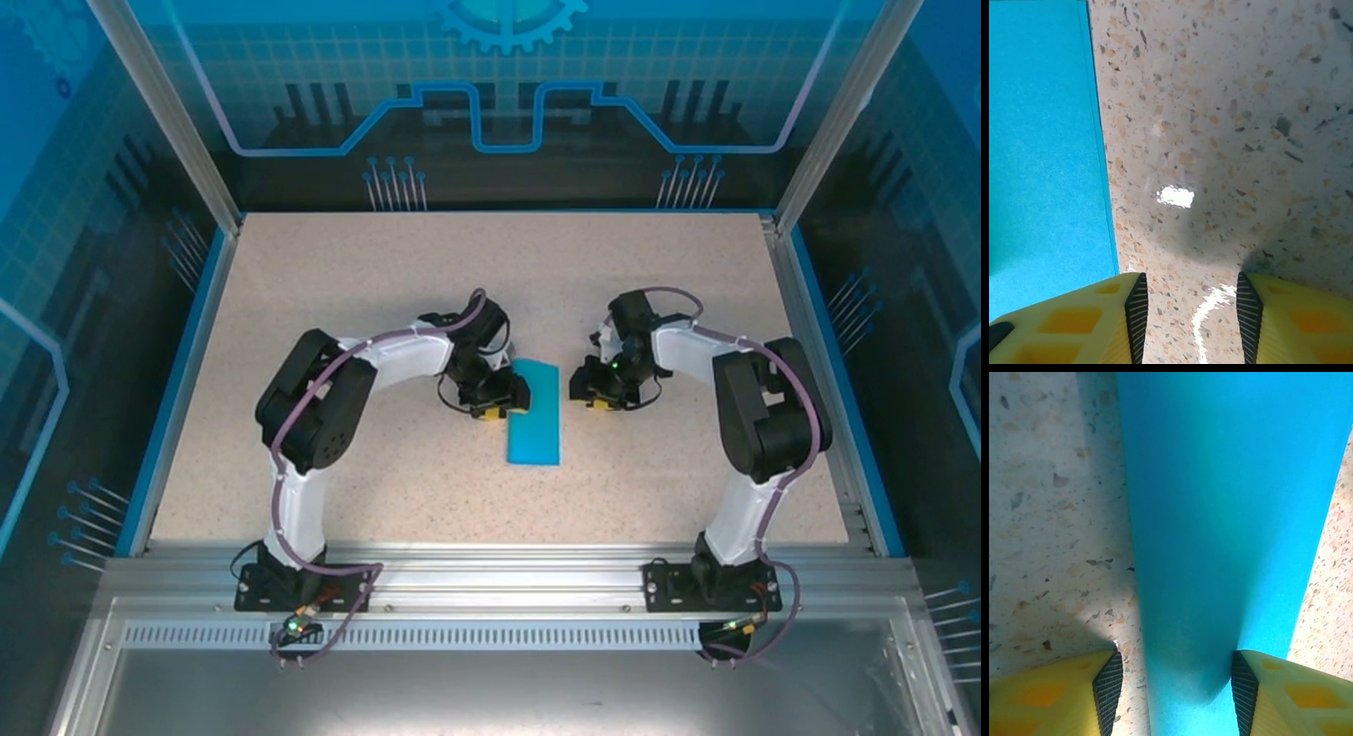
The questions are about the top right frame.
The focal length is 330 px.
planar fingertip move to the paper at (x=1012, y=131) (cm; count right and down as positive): (-6, -3)
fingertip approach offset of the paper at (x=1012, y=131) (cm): 4
